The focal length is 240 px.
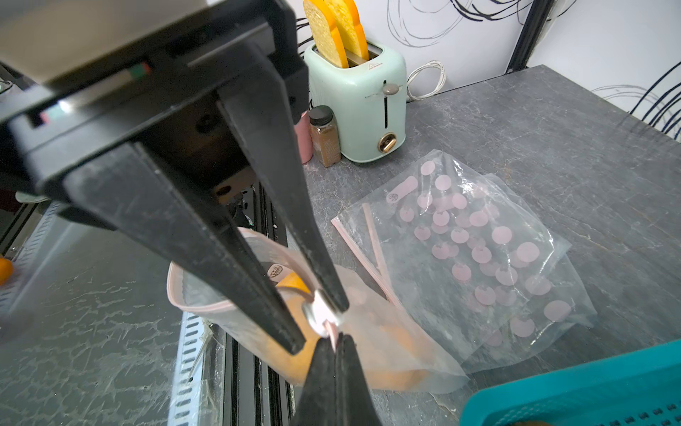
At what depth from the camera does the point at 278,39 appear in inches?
3.51

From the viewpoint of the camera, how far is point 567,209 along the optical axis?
371mm

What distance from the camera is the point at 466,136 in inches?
19.37

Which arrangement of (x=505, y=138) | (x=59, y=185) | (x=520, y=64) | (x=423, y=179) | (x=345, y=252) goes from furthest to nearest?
(x=520, y=64) > (x=505, y=138) > (x=423, y=179) > (x=345, y=252) > (x=59, y=185)

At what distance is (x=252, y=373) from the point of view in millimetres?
305

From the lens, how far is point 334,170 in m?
0.489

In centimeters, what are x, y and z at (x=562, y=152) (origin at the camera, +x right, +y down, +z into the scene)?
(41.7, -10.0, 43.3)

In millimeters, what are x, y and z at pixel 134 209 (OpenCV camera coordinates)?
(-53, 0, 63)

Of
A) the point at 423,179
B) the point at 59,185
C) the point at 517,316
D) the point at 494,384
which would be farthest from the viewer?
the point at 423,179

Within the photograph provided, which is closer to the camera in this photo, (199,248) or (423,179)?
(199,248)

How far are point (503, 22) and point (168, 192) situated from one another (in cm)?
79.6

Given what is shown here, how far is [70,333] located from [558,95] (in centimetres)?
100.4

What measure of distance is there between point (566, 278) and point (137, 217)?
402 millimetres

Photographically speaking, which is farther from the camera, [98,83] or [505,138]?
[505,138]

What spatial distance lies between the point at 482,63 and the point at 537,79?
0.130 meters

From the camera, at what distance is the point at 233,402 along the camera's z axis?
0.291 metres

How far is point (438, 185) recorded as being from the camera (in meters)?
0.399

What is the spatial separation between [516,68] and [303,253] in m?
0.836

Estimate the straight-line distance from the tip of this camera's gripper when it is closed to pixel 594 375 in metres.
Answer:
0.223

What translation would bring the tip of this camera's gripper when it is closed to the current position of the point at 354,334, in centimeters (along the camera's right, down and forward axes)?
(0.9, 0.4, 1.9)

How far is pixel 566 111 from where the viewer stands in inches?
19.34

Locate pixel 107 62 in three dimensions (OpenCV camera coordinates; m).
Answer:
(-0.061, -0.037, 0.064)

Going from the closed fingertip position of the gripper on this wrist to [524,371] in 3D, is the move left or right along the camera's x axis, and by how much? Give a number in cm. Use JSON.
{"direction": "right", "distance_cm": 21.3}

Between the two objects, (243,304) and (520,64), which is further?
(520,64)

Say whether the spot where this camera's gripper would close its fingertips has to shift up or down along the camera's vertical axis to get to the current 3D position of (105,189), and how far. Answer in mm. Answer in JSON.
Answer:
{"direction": "up", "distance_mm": 56}

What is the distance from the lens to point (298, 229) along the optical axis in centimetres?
7.9

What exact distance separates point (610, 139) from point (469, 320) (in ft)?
1.438
